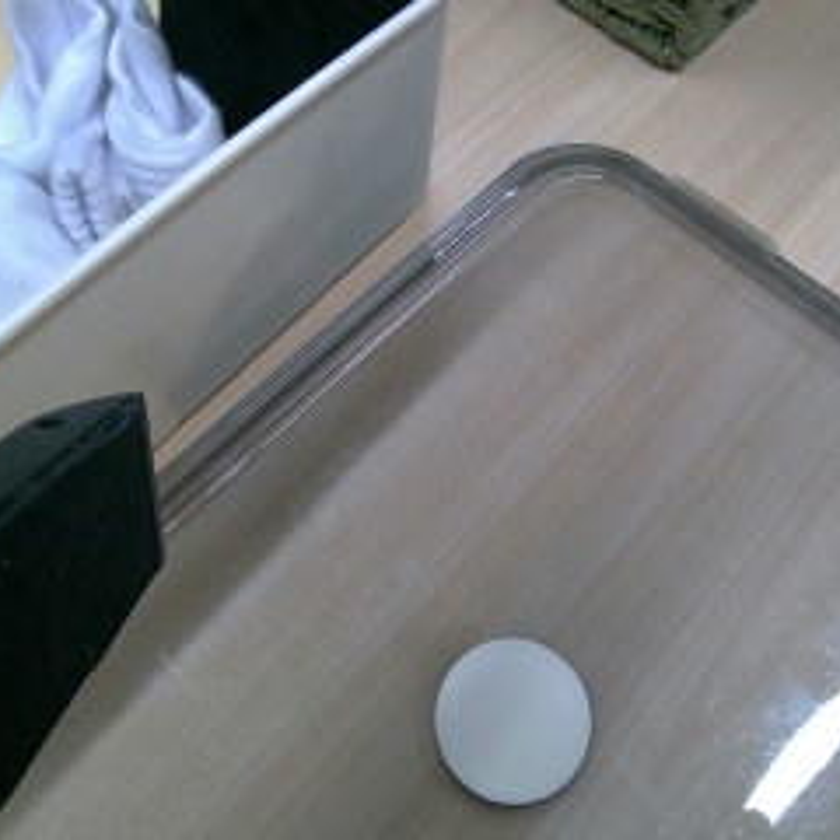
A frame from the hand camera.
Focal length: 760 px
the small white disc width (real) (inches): 1.4
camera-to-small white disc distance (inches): 6.8
